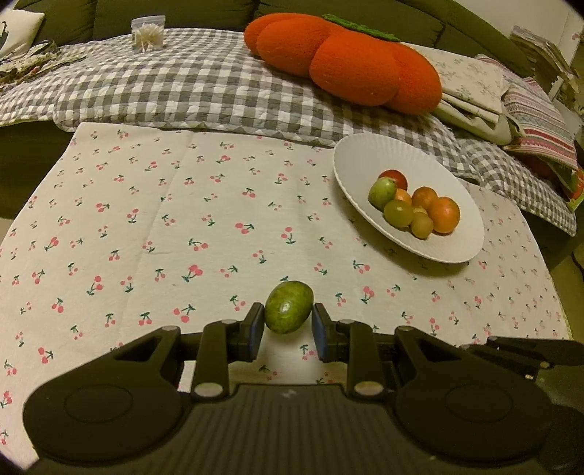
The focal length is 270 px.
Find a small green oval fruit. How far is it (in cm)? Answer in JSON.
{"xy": [288, 304], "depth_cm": 14.6}
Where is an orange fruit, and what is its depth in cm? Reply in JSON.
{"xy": [442, 212], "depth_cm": 26.6}
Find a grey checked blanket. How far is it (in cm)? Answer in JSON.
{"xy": [205, 79], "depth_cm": 31.6}
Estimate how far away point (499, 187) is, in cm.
40.0
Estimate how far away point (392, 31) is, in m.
0.594
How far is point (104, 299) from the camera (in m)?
0.178
